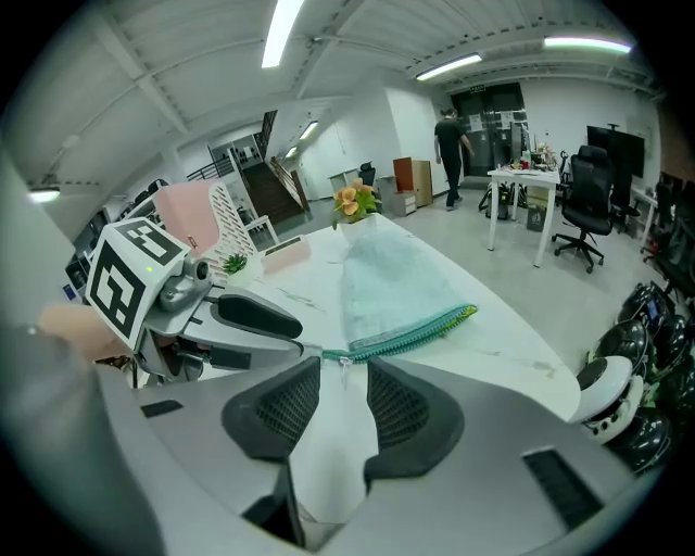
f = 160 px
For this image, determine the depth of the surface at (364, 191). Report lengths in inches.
12.9 inches

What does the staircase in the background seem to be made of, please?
The stairs look like they are made of dark brown wood.

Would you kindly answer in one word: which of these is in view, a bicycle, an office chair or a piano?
Chair

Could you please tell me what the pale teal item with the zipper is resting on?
The pale teal item is resting on the white table.

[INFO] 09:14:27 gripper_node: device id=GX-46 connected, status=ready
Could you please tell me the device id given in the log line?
GX-46

